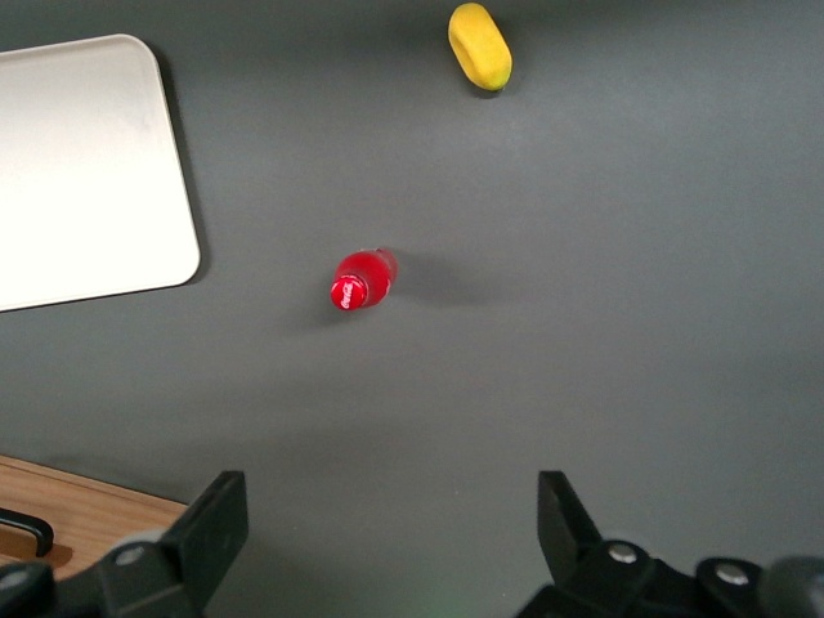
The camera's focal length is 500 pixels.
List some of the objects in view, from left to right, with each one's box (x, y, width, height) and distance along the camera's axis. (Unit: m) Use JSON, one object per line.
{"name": "white tray", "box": [0, 35, 200, 275], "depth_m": 0.562}
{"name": "wooden drawer", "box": [0, 456, 185, 123], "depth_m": 0.564}
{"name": "red bottle", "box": [331, 248, 67, 62], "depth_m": 0.437}
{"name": "yellow mango", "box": [448, 3, 64, 88], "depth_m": 0.479}

